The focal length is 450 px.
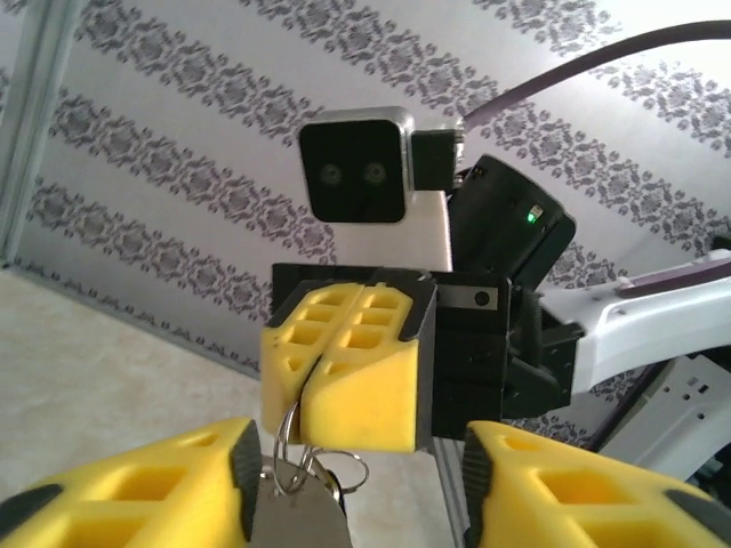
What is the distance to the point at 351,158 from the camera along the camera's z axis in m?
0.175

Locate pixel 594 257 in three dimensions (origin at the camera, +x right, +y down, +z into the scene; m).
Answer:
(0.359, -0.031, 0.678)

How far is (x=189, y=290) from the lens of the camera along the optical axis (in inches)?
27.32

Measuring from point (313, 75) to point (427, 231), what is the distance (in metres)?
0.483

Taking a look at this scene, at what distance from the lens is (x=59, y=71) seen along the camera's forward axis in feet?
1.930

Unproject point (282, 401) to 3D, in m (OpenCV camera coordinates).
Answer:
(-0.020, 0.033, 0.118)

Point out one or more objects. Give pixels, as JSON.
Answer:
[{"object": "keyring", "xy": [283, 438]}]

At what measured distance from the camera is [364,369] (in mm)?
119

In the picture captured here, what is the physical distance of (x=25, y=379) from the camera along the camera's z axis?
1.497ft

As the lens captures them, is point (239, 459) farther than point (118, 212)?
No

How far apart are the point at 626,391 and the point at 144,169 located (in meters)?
0.838

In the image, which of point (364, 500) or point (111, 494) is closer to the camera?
point (111, 494)

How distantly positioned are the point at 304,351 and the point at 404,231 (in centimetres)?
8.1

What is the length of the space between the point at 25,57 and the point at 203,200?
0.272 m

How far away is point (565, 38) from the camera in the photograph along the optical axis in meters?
0.578

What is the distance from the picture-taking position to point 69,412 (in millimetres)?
446

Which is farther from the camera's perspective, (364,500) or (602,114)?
(602,114)

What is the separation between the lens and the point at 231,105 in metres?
0.606
